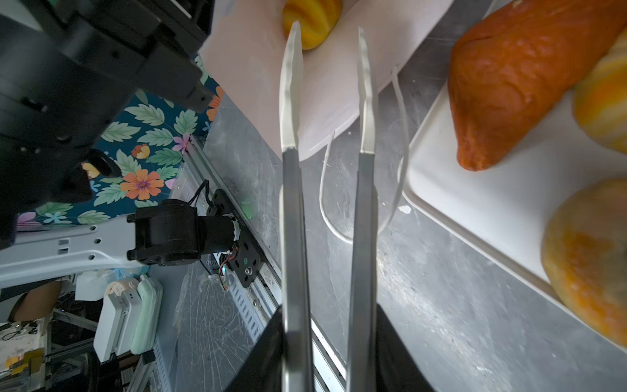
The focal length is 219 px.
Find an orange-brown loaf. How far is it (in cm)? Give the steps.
Pixel: (508, 85)
Edge pixels: (481, 20), (560, 99)
Size in the image = √((560 − 481)² + (99 − 20)²) = 112 px
Physical size ≈ 8.5 cm
Distance from the camera = focal length × physical size / size in the image = 219 × 8.5 / 112 = 16.6 cm
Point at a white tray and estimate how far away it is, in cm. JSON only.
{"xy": [475, 190], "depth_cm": 20.6}
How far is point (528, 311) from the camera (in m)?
0.180
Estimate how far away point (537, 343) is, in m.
0.175
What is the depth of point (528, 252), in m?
0.181
